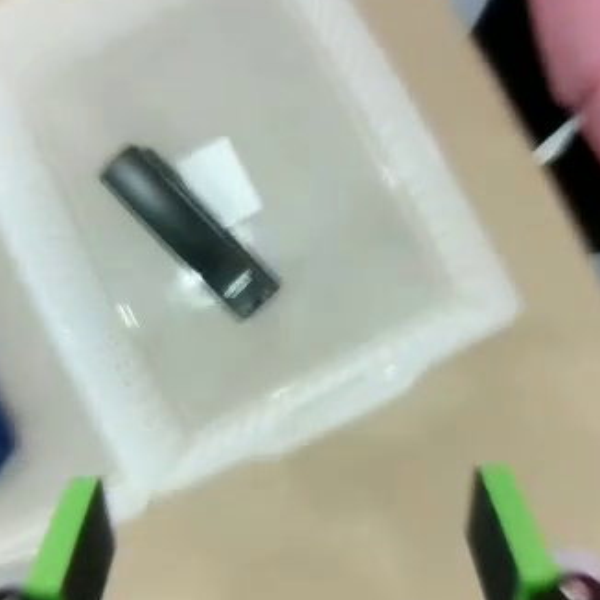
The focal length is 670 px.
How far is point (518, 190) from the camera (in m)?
0.386
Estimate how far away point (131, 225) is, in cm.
40.4
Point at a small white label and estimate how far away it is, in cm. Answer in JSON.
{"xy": [212, 168], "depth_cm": 39.9}
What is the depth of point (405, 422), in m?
0.392
